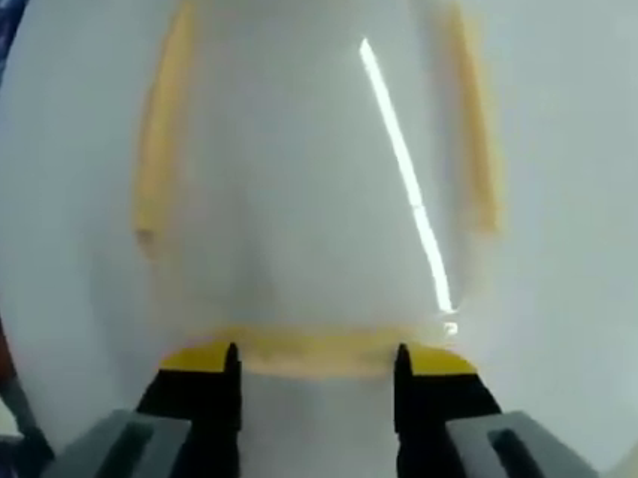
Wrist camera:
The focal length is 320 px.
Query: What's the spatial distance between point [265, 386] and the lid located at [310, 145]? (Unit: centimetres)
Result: around 10.5 centimetres
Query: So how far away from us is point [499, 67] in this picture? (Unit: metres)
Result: around 0.129 metres
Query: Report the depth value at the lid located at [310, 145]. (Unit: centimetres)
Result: around 12.7 centimetres
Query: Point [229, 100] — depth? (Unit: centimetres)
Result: around 12.8 centimetres
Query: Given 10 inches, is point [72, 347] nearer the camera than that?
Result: yes
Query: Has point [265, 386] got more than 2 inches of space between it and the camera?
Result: yes
